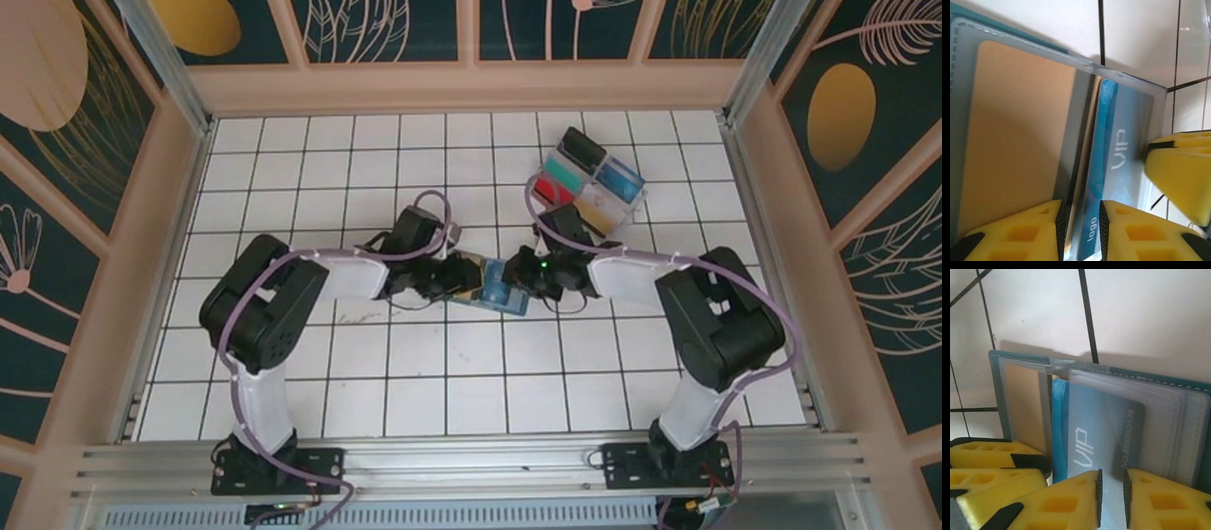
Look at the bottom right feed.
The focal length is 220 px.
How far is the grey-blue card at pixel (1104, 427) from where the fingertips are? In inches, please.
roughly 1 inch

